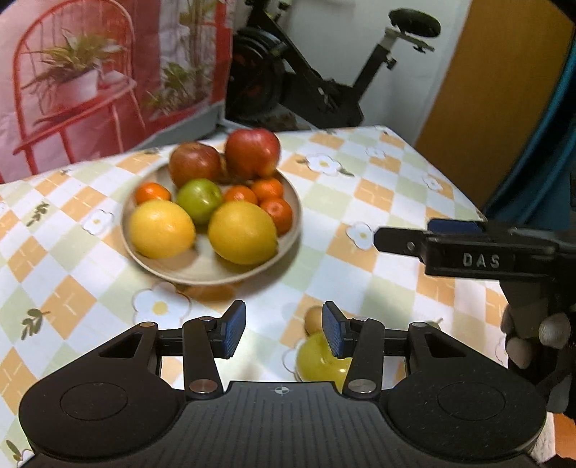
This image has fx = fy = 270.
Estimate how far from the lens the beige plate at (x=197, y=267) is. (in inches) 9.7
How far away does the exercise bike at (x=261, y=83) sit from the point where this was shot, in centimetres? 110.9
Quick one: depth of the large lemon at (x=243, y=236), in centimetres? 22.5
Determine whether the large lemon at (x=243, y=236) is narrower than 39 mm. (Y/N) N
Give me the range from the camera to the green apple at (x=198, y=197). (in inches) 9.8
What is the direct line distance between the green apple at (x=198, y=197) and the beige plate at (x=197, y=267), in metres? 0.067
